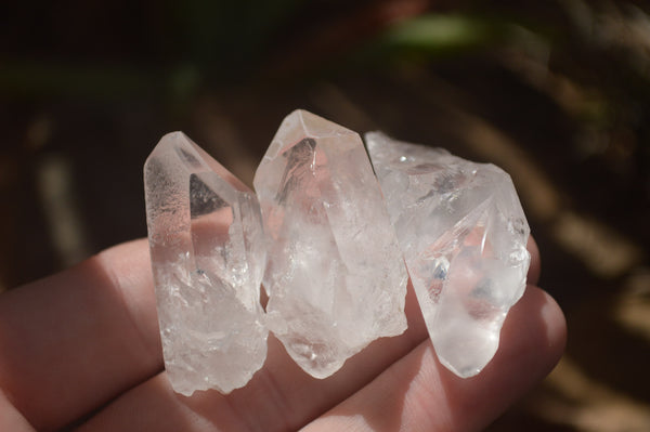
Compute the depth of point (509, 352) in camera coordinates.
12.2 cm

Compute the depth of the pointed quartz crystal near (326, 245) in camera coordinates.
12.5 cm

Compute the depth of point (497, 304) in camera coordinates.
12.1 cm

